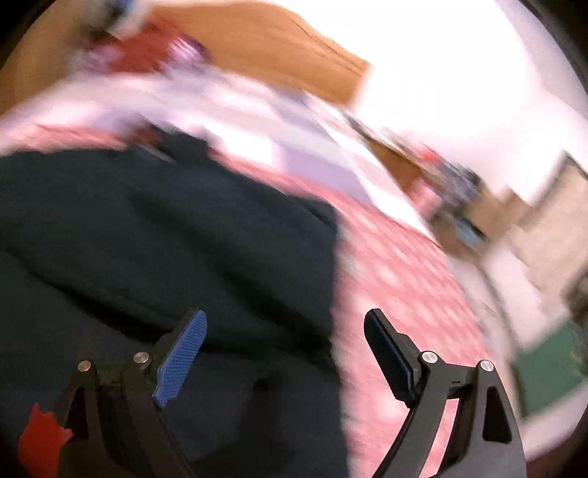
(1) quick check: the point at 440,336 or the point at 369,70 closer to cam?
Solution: point at 440,336
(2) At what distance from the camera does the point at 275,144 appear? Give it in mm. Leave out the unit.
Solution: 631
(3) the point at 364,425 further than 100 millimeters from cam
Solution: yep
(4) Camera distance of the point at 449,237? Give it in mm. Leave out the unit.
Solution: 2010
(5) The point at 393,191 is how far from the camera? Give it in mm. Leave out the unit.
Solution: 841
